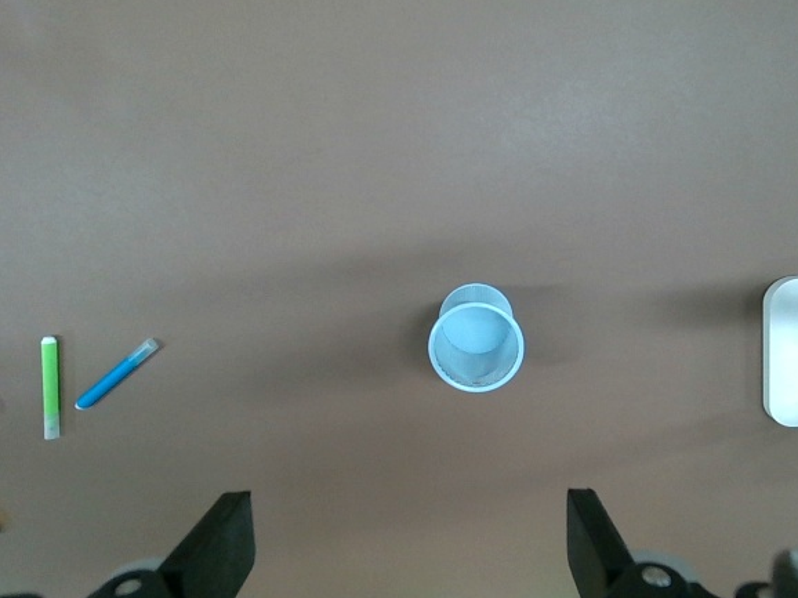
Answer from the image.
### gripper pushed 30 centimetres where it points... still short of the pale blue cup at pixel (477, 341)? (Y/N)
Y.

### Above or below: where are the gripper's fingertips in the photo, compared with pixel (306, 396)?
Below.

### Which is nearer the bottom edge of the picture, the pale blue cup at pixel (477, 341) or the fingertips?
The fingertips.

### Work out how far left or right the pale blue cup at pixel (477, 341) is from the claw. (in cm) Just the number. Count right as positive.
5.0

